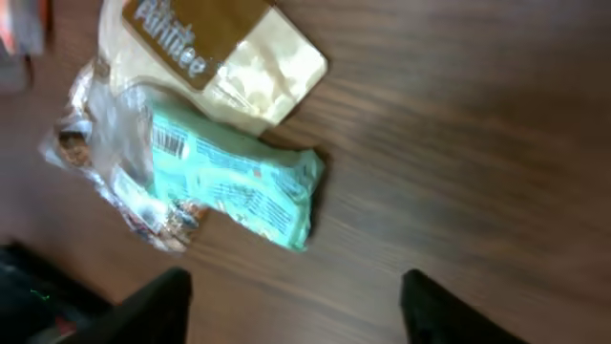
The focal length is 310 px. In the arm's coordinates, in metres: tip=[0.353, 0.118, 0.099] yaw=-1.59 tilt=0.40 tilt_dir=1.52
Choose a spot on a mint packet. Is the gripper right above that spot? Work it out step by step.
Mint packet: pixel (239, 182)
Spot straight below the gripper: (373, 163)
Offset right in the picture ≈ -0.077 m
Offset up in the picture ≈ -0.014 m
Picture right, in the arm's axes = (cos(yaw), sin(yaw)) = (cos(-1.59), sin(-1.59)) = (-0.019, -1.000)
Picture up, in the arm's axes = (-sin(yaw), cos(yaw)) = (1.000, -0.019)
Move = offset right * picture right + offset up * picture up = -0.077 * (-0.019, -1.000) + (-0.014) * (1.000, -0.019) = (-0.013, 0.077) m
New position = tip + move = (0.353, 0.118) + (-0.013, 0.077) = (0.340, 0.195) m
Distance to move = sqrt((-0.013)^2 + 0.077^2) = 0.078 m
Lined up (within 0.02 m)? 0.078 >= 0.02, so no
